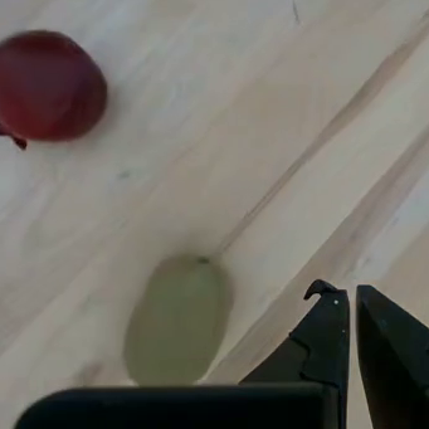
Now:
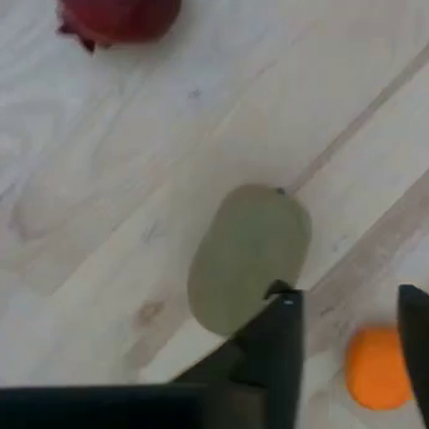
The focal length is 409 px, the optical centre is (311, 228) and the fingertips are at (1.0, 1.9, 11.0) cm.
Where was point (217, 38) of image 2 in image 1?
[143, 125]
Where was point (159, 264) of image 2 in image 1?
[94, 332]
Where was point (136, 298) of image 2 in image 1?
[75, 362]
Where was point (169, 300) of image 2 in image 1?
[106, 362]
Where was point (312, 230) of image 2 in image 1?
[236, 290]
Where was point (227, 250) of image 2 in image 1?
[158, 315]
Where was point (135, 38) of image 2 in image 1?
[64, 136]
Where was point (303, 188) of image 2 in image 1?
[226, 253]
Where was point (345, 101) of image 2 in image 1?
[261, 173]
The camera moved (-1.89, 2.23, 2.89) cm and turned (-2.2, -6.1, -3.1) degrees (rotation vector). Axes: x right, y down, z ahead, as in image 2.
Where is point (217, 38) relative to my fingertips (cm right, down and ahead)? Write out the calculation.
Same point in image 1: (143, 125)
Lens distortion: small
Corrected for the turn = (143, 125) rotated by (2.2, 6.1, 3.1) degrees = (196, 105)
Shift in y = 105 - 38 = 67 px
Pixels from centre = 105 - 228 = -123 px
Depth = (focal length * move down - pixels from centre * move ahead) / shift = (409 * 2.23 - (-123) * 2.89) / 67 = (912.07 - (-355.47)) / 67 = 1267.54 / 67 = 18.9 cm
Right of the camera = (x - centre x) * depth / focal length = (217 - 311) * 18.9 / 409 = -4.3 cm
Down from the camera = (y - centre y) * depth / focal length = (38 - 228) * 18.9 / 409 = -8.8 cm
From the fingertips = (right, down, depth) - fingertips = (-4.3, -8.8, 18.9) - (1.0, 1.9, 11.0) = (-5.3, -10.7, 7.9) cm
Between the fingers? no
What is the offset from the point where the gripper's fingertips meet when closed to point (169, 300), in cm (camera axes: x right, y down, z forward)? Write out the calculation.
Same point in image 1: (106, 362)
Lens distortion: small
Corrected for the turn = (106, 362) rotated by (2.2, 6.1, 3.1) degrees = (154, 330)
Shift in y = 330 - 300 = 30 px
Pixels from centre = 330 - 228 = 102 px
Depth = (focal length * move down - pixels from centre * move ahead) / shift = (409 * 2.23 - 102 * 2.89) / 30 = (912.07 - 294.78) / 30 = 617.29 / 30 = 20.6 cm
Right of the camera = (x - centre x) * depth / focal length = (169 - 311) * 20.6 / 409 = -7.2 cm
Down from the camera = (y - centre y) * depth / focal length = (300 - 228) * 20.6 / 409 = 3.6 cm
From the fingertips = (right, down, depth) - fingertips = (-7.2, 3.6, 20.6) - (1.0, 1.9, 11.0) = (-8.2, 1.7, 9.6) cm
Between the fingers? no
